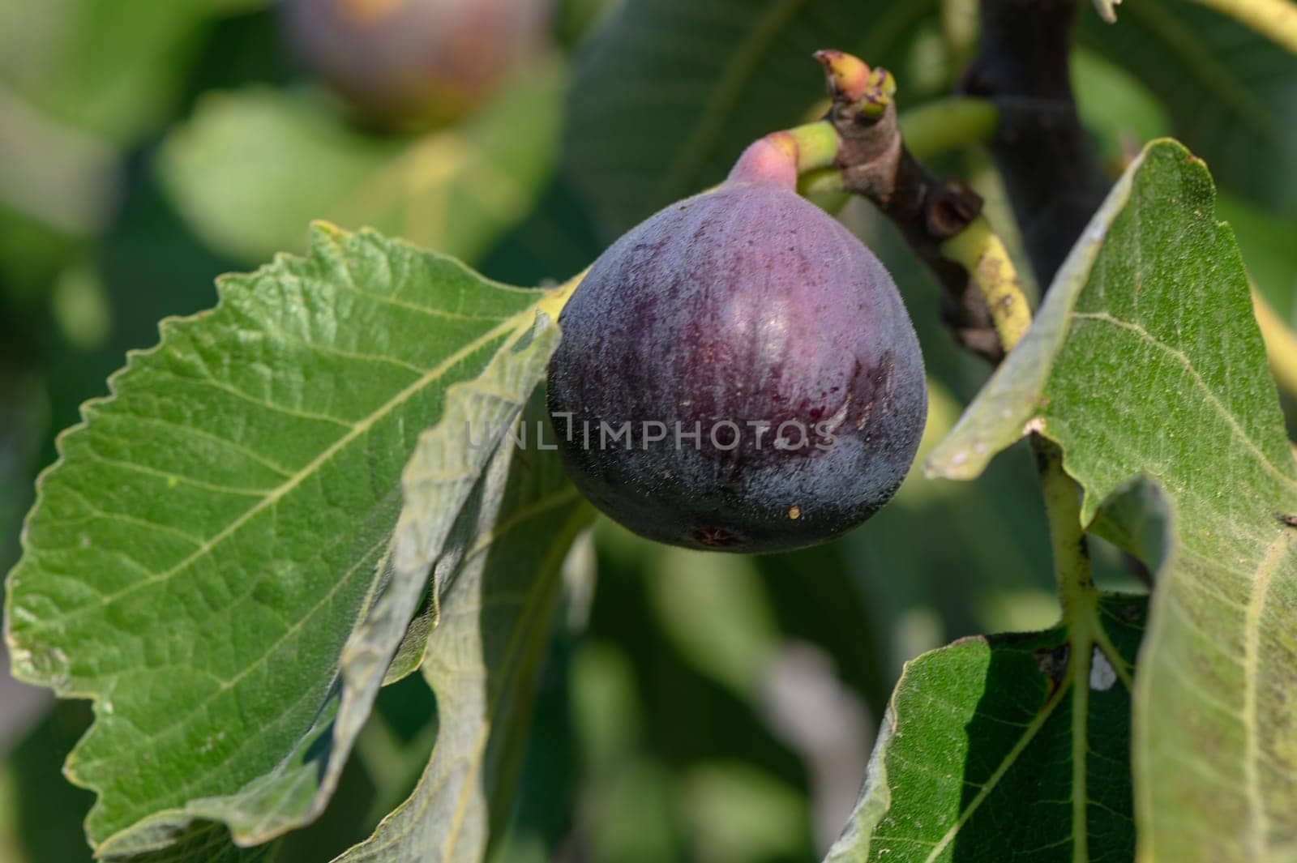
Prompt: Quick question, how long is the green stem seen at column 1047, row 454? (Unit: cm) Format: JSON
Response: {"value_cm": 6.3}

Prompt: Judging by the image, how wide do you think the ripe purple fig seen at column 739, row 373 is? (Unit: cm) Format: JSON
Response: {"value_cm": 4.6}

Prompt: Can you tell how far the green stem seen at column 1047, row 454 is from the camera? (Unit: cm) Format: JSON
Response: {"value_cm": 28.4}

